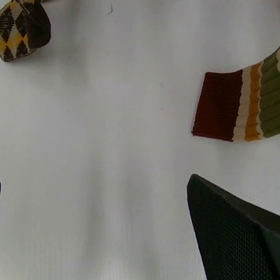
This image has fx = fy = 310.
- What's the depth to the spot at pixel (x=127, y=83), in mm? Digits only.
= 345
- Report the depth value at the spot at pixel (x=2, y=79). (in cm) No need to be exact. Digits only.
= 35
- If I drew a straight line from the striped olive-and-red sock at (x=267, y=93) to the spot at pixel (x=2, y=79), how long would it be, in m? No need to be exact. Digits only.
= 0.28
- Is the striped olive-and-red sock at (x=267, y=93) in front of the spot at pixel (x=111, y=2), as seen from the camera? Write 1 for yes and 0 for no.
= 1
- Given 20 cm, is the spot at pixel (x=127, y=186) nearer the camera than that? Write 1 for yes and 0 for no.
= 0
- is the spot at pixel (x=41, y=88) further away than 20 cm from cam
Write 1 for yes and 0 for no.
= 1
